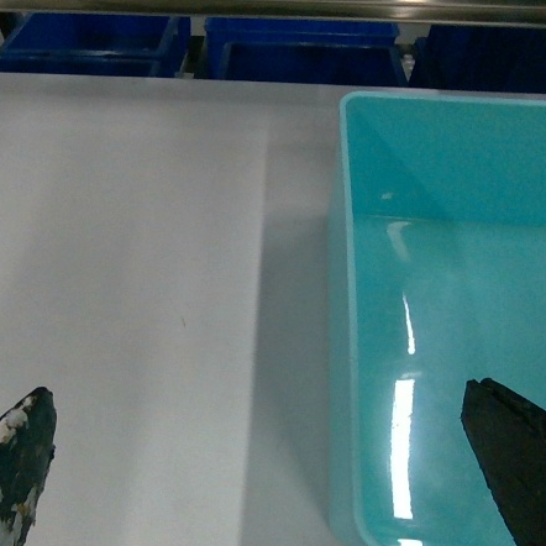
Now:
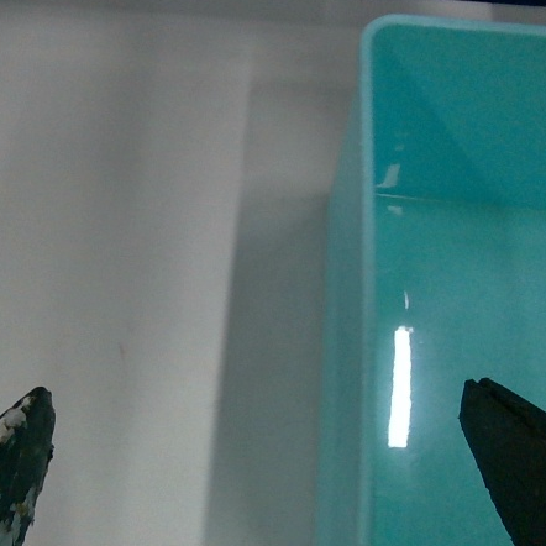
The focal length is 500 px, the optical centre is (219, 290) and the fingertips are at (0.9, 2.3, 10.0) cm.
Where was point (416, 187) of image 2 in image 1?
[387, 208]
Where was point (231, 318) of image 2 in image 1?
[261, 298]
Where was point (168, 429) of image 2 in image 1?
[220, 372]
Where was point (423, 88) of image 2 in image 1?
[386, 140]
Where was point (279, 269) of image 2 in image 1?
[294, 266]
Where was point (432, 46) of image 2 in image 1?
[391, 111]
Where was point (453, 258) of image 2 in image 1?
[418, 258]
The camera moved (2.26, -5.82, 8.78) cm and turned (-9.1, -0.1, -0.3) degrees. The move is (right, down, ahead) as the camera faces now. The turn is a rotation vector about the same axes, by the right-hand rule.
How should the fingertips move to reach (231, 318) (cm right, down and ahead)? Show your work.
Match in image 1: (261, 298)
Lens distortion: small
Without the rotation = (261, 298) rotated by (9.1, 0.1, 0.3) degrees = (262, 218)
Shift in y = 218 - 318 = -100 px
Pixels from centre = 218 - 290 = -72 px
Depth = (focal length * move down - pixels from centre * move ahead) / shift = (500 * (-5.82) - (-72) * 8.78) / (-100) = (-2910 - (-632.16)) / (-100) = -2277.84 / (-100) = 22.8 cm
Right of the camera = (x - centre x) * depth / focal length = (231 - 219) * 22.8 / 500 = 0.5 cm
Down from the camera = (y - centre y) * depth / focal length = (318 - 290) * 22.8 / 500 = 1.3 cm
From the fingertips = (right, down, depth) - fingertips = (0.5, 1.3, 22.8) - (0.9, 2.3, 10.0) = (-0.4, -1.0, 12.8) cm
Between the fingers? no
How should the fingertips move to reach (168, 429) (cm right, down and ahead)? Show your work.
Match in image 1: (220, 372)
Lens distortion: small
Without the rotation = (220, 372) rotated by (9.1, 0.1, 0.3) degrees = (221, 292)
Shift in y = 292 - 429 = -137 px
Pixels from centre = 292 - 290 = 2 px
Depth = (focal length * move down - pixels from centre * move ahead) / shift = (500 * (-5.82) - 2 * 8.78) / (-137) = (-2910 - 17.56) / (-137) = -2927.56 / (-137) = 21.4 cm
Right of the camera = (x - centre x) * depth / focal length = (168 - 219) * 21.4 / 500 = -2.2 cm
Down from the camera = (y - centre y) * depth / focal length = (429 - 290) * 21.4 / 500 = 5.9 cm
From the fingertips = (right, down, depth) - fingertips = (-2.2, 5.9, 21.4) - (0.9, 2.3, 10.0) = (-3.1, 3.6, 11.4) cm
Between the fingers? no
